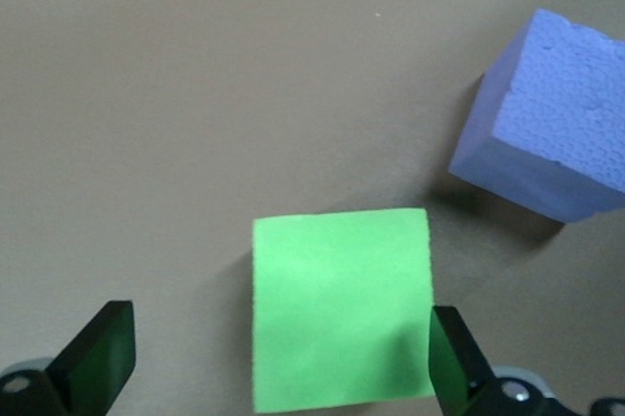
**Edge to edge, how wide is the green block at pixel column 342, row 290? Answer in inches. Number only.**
2.2

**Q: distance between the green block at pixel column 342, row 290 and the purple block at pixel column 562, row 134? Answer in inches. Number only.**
3.8

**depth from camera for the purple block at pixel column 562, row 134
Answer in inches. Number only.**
7.0

